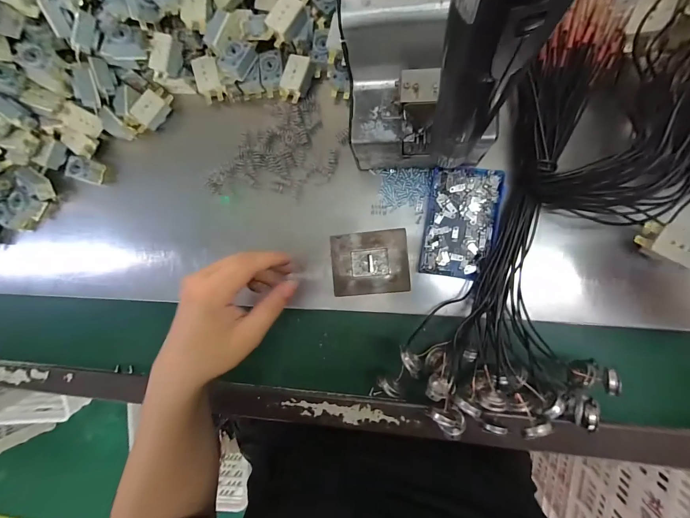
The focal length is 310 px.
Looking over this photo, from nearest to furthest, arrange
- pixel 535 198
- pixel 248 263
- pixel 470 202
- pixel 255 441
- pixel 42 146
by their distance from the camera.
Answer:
pixel 248 263 < pixel 535 198 < pixel 470 202 < pixel 42 146 < pixel 255 441

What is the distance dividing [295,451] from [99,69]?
1.746ft

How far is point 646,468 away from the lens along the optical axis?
559mm

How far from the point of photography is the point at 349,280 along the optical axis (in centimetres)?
32.3

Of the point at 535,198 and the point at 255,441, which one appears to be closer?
the point at 535,198

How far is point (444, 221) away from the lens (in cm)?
33.1

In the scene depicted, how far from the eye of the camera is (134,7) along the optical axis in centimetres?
33.0

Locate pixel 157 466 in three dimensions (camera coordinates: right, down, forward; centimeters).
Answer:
(-17.8, 19.8, 29.6)

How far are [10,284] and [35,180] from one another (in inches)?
6.36

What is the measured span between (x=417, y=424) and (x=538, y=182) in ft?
0.93

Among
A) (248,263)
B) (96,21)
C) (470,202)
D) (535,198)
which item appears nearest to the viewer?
(248,263)

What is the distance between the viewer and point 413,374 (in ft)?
0.98

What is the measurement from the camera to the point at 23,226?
0.43 meters

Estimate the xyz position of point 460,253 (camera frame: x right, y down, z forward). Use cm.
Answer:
(12.2, -0.5, 32.6)

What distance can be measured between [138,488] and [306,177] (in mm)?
357

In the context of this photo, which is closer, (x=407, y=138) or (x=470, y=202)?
(x=407, y=138)

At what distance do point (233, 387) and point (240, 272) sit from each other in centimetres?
20.0

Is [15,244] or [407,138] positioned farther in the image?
[15,244]

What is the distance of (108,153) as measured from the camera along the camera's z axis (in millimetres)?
424

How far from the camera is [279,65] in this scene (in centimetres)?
35.9

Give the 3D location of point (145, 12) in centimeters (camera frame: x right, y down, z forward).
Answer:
(-21.1, -26.1, 33.6)

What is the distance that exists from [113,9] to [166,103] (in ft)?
0.31

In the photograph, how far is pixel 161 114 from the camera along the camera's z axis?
0.39 meters
